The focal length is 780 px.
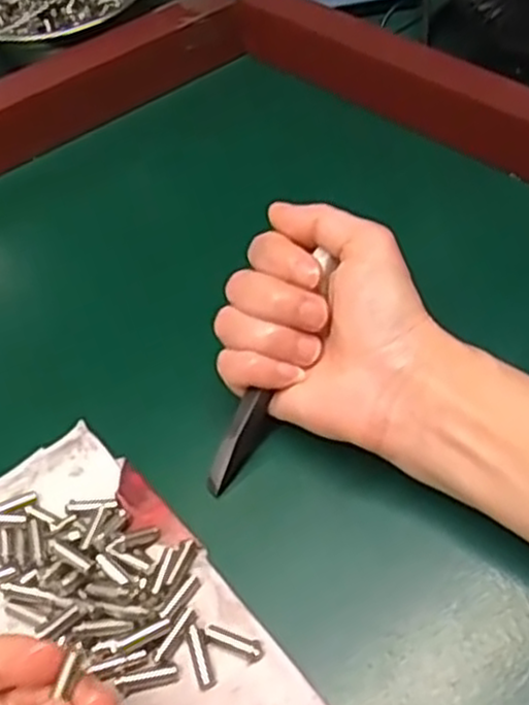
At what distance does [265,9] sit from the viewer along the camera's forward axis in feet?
1.528

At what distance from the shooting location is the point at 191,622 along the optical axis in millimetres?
286

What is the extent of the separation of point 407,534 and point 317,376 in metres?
0.070

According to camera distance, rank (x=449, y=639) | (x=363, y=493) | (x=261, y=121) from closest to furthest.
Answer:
(x=449, y=639), (x=363, y=493), (x=261, y=121)

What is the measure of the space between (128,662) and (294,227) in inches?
6.92

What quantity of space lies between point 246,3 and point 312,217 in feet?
0.734

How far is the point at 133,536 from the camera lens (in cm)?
31.0

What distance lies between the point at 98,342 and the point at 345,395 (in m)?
0.375

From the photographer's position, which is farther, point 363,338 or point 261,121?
point 261,121

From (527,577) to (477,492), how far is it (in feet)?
0.123

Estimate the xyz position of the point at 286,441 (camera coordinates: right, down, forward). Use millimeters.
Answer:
(9, 37, 322)

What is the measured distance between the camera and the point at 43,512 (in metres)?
0.318

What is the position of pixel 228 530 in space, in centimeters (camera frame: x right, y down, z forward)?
(-1.4, 6.9, 30.8)

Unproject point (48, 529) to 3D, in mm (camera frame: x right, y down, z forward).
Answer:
(-83, 68, 310)

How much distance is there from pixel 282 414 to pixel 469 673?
11.9 cm

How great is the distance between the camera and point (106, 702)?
0.235 meters

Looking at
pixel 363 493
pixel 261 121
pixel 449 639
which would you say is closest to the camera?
pixel 449 639

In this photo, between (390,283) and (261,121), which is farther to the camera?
(261,121)

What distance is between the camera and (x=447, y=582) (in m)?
0.286

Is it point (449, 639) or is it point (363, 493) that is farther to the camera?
point (363, 493)

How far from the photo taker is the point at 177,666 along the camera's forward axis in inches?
10.94

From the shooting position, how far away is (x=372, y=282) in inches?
11.60

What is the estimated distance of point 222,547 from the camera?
0.997 feet
